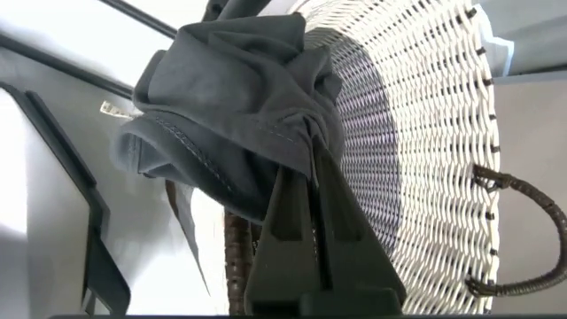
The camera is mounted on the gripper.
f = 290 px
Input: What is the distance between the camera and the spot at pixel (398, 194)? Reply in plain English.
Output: The camera is 43.7 cm from the spot at pixel (398, 194).
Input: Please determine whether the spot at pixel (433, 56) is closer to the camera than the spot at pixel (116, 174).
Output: Yes
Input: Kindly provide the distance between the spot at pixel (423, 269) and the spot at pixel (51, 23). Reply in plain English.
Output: roughly 70.5 cm
